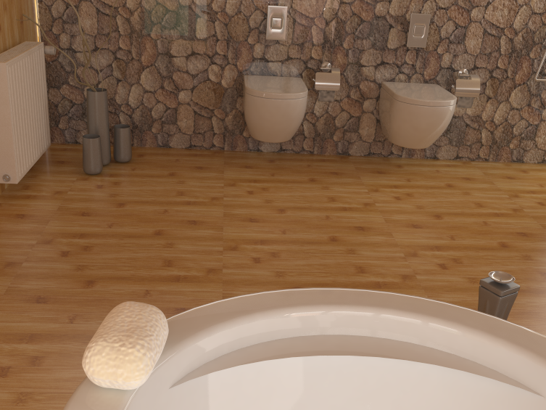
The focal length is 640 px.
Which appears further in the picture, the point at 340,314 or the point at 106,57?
the point at 106,57

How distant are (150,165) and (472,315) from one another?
3.00 metres

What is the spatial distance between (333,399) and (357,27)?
10.5 feet

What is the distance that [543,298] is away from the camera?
268 centimetres

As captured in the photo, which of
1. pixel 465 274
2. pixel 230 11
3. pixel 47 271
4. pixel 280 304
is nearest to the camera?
pixel 280 304

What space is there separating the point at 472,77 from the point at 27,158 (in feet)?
8.84

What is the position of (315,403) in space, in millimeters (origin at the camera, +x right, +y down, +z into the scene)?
(79, 369, 1185)

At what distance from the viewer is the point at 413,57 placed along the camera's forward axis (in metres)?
4.12

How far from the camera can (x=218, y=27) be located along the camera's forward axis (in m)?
3.97

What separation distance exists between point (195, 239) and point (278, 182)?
36.7 inches

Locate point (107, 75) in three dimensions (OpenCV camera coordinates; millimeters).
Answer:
(-1037, -813, 4024)

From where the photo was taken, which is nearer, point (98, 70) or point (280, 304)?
point (280, 304)

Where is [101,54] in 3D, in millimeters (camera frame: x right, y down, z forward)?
(-1059, -932, 3976)

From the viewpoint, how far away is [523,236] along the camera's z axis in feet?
10.7

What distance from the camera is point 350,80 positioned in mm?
4142

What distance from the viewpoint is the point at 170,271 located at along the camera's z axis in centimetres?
267

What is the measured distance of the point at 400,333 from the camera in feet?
3.77

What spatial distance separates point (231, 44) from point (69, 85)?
3.46 feet

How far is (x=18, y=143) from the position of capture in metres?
3.20

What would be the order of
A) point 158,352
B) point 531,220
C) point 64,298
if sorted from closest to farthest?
point 158,352 → point 64,298 → point 531,220

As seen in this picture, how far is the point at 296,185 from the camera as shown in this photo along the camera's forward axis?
3752 millimetres

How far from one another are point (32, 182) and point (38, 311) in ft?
4.55

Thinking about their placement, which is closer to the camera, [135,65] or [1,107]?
[1,107]
